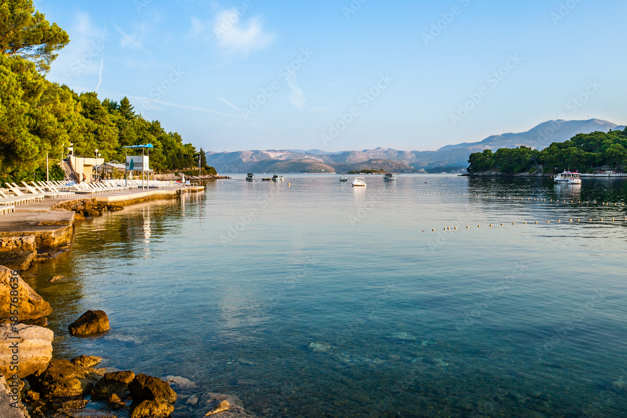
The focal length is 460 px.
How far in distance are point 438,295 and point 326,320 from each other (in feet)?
12.9

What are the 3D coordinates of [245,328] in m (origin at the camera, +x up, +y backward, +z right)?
(-2.69, -10.35, -1.54)

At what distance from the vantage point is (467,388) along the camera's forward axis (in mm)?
7602

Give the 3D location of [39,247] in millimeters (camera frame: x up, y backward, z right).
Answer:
(-1499, -17953, -10748)

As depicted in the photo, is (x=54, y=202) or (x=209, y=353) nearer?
(x=209, y=353)

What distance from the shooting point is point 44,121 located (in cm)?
2880

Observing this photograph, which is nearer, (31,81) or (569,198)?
(31,81)

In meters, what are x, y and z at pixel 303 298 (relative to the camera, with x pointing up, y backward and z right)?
(-2.48, -12.66, -0.27)

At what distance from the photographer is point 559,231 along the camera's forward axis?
2709cm

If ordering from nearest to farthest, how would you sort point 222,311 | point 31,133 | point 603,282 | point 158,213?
point 222,311, point 603,282, point 31,133, point 158,213

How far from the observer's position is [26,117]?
89.3 feet

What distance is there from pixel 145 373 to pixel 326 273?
28.0 ft

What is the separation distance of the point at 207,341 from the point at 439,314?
5640mm

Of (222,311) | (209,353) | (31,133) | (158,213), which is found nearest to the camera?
(209,353)

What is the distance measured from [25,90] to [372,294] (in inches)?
1086

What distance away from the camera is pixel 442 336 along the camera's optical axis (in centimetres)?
987

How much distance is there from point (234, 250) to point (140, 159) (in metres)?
44.4

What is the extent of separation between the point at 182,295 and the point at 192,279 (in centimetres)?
187

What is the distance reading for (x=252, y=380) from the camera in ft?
25.8

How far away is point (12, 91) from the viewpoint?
26234 millimetres

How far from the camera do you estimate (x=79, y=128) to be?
55.2m

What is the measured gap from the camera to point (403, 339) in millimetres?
9656

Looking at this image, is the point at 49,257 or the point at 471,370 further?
the point at 49,257
